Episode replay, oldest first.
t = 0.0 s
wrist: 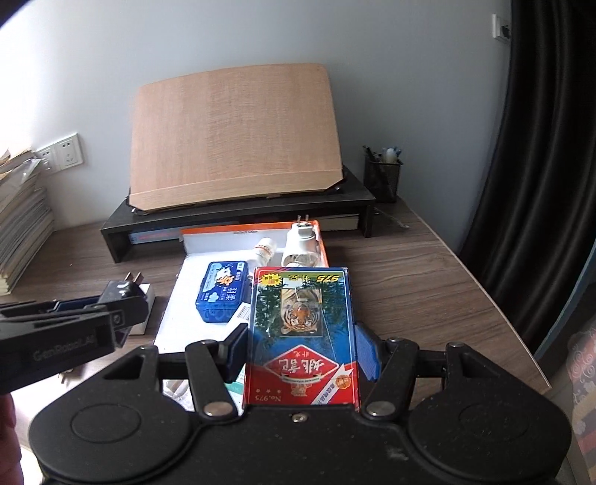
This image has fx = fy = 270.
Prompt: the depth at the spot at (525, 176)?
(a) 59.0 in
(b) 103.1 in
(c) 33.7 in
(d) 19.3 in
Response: d

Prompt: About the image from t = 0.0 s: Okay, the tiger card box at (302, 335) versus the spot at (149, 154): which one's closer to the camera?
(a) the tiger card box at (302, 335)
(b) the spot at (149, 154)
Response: a

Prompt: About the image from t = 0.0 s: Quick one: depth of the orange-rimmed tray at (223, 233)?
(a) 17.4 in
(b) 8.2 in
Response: a

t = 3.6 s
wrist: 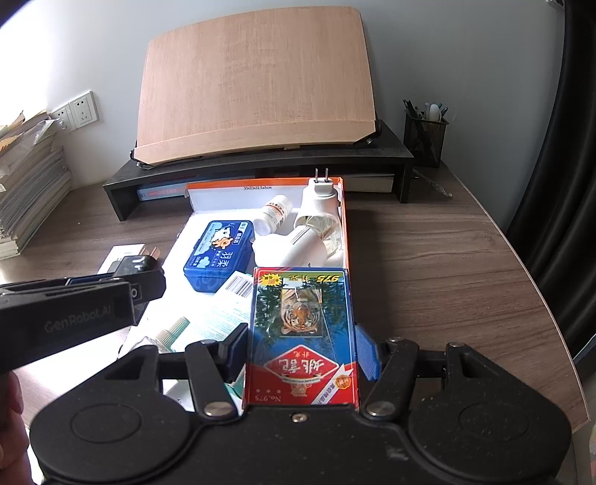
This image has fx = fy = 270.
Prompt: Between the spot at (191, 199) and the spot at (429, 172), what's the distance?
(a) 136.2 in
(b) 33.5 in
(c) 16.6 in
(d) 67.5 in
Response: c

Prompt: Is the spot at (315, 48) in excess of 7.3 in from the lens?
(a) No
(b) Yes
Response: b

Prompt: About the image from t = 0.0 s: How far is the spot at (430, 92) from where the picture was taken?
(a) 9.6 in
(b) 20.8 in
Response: b

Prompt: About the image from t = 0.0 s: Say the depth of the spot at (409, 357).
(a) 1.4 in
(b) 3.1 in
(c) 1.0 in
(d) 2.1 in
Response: b

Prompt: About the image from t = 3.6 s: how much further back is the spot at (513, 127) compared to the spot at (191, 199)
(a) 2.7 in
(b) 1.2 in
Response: a

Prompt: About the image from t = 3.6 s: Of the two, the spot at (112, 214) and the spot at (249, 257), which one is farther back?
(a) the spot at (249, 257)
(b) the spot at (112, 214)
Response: b

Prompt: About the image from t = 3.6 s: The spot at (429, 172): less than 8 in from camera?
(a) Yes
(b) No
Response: b

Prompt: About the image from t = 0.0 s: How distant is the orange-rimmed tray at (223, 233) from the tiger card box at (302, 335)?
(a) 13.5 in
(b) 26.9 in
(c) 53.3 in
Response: a

